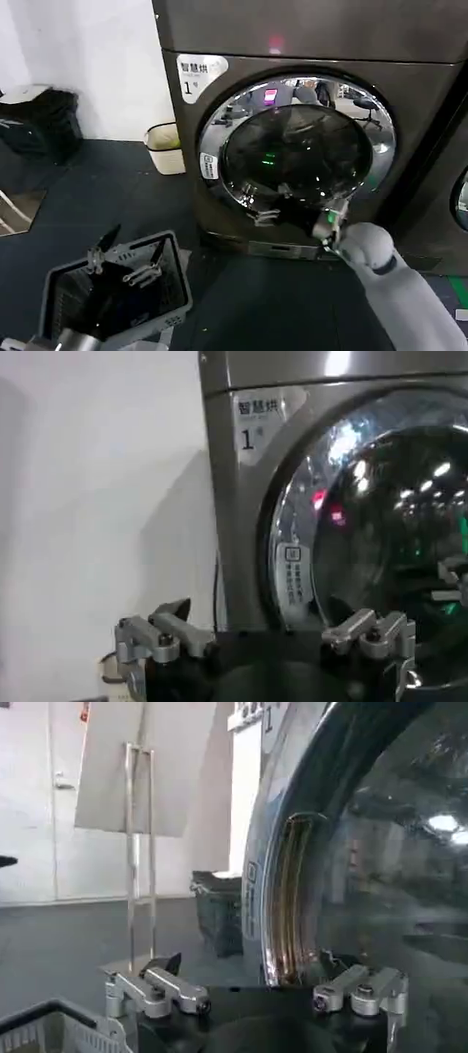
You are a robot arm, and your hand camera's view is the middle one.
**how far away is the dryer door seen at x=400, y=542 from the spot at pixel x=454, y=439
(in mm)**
197 mm.

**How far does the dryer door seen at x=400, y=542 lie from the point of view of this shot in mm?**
560 mm.

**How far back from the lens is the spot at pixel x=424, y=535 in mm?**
551 mm.

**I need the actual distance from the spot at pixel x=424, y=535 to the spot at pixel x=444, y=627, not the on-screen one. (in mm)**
165 mm.

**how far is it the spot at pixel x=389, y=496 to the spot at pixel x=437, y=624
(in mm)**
244 mm.

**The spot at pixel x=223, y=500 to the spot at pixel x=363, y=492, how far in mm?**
254 mm.

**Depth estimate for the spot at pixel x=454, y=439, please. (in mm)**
520 mm.

